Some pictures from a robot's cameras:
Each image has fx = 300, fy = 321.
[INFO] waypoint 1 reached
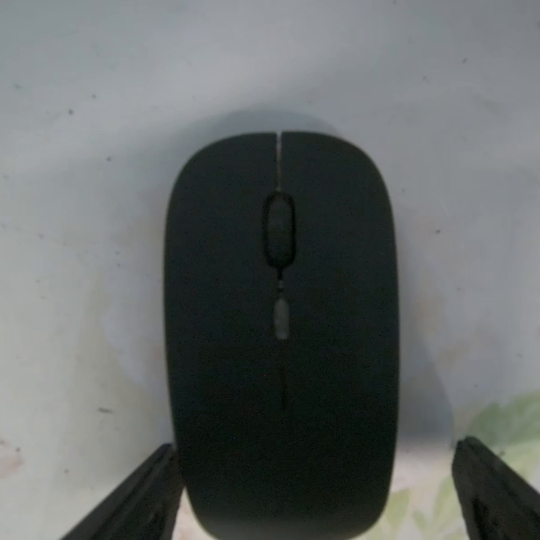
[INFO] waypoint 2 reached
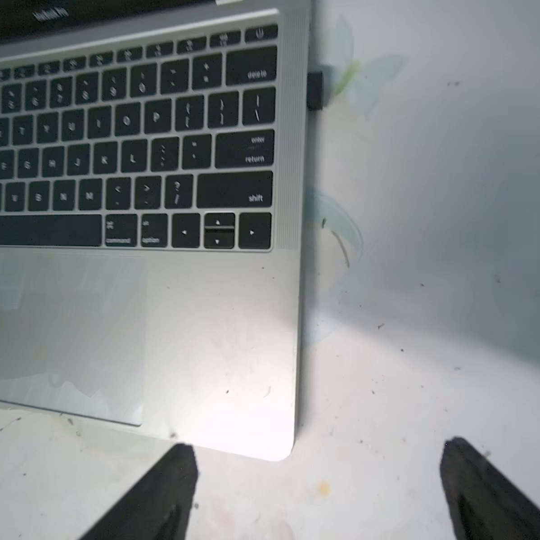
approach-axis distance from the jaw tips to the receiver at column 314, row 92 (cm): 11.0
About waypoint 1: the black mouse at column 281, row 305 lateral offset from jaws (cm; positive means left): 0.7
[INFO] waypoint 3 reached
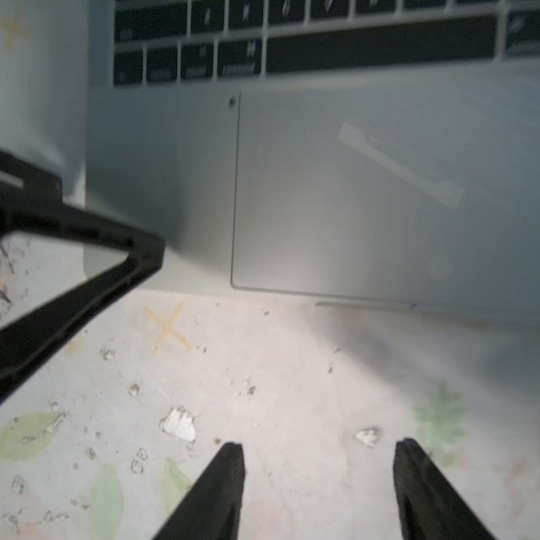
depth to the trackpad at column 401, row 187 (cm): 12.6
